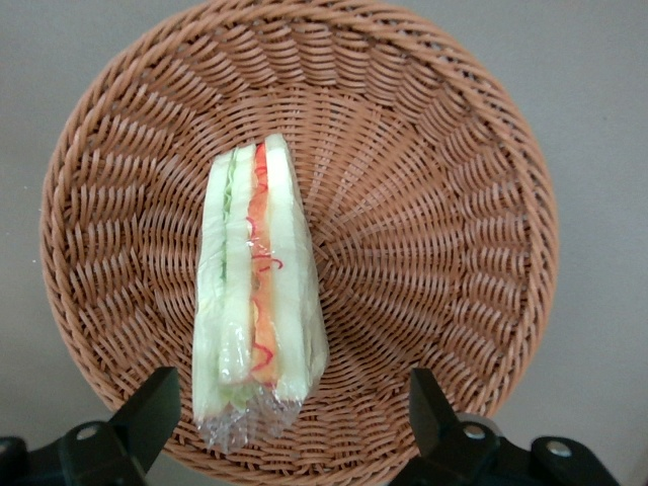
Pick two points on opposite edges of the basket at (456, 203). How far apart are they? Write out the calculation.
True size ≈ 28.9 cm
Opposite edges: (41, 243), (557, 243)
Size in the image = 557 − 41 = 516 px
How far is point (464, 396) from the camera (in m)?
0.240
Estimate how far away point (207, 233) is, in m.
0.199
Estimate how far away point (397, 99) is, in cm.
23.2
